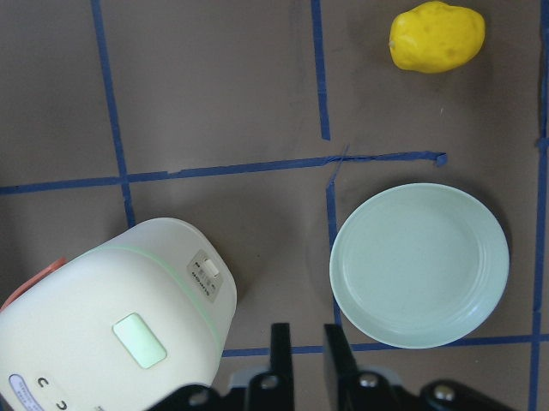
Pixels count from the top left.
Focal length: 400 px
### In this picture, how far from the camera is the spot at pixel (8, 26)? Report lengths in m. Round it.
0.45 m

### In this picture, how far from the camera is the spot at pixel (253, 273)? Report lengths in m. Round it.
0.50 m

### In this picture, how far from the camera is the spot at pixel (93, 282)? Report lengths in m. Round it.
0.31 m

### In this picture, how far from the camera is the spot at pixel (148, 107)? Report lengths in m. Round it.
0.46 m

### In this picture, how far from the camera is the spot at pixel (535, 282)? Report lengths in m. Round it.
0.47 m

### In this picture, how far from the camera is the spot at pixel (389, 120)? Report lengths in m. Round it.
0.45 m

